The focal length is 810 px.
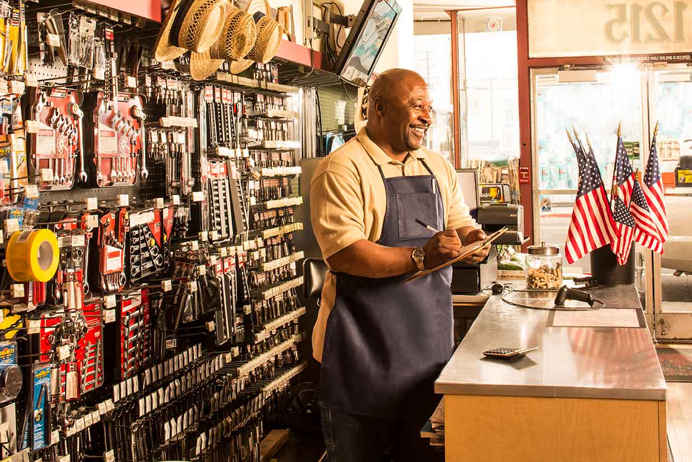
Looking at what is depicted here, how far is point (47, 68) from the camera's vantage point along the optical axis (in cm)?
283

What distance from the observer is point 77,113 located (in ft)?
9.34

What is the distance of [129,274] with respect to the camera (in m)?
3.20

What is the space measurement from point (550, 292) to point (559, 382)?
5.75 ft

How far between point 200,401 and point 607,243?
218cm

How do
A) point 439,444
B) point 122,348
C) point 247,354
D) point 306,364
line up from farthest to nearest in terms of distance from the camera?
point 306,364 > point 247,354 > point 122,348 > point 439,444

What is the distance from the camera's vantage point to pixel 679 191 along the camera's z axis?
758 centimetres

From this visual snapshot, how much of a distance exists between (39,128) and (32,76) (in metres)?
0.22

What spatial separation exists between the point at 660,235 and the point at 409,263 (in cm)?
207

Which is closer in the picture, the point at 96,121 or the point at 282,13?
the point at 96,121

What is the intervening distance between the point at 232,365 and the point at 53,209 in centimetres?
155

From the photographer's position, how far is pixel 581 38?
7.65 m

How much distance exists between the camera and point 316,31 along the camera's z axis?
5.31 meters

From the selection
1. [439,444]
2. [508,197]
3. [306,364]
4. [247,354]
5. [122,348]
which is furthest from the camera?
[508,197]

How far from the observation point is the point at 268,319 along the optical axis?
4623 mm

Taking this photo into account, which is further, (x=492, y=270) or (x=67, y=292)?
(x=492, y=270)

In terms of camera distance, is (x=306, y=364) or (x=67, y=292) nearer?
(x=67, y=292)

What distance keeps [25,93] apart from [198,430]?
194 cm

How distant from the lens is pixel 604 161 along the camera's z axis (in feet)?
26.1

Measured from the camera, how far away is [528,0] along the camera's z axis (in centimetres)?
772

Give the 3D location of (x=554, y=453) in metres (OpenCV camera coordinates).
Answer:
(0.60, 0.64, 2.35)

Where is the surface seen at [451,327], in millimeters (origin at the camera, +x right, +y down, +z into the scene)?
(392, 359, 3031)

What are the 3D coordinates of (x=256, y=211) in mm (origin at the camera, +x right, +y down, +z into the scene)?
(-490, -106, 4462)
